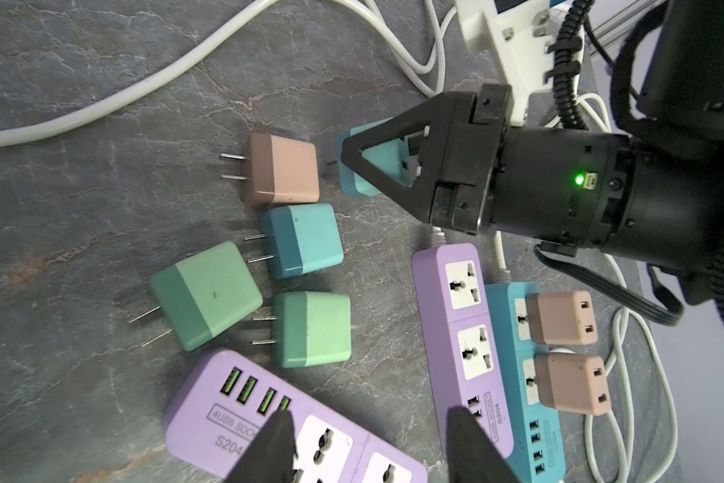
### Pulled directly away from the camera, would the purple strip at (216, 410) lead the way ahead of the teal strip at (548, 456)?
A: no
B: yes
A: no

### If the teal strip at (548, 456) and the green plug at (206, 295) swapped places, which way would the green plug at (206, 295) have to move across the image, left or right?
A: left
B: right
B: right

### For a person standing opposite the camera and facing it, which side of the teal strip at (548, 456) is the green plug at (206, 295) on from their point of view, right or left?
A: left
B: right
B: right

### Cutting away the image from the bottom up, is the green plug at (206, 295) gone before the purple strip at (216, 410)?
A: no
B: yes
A: no

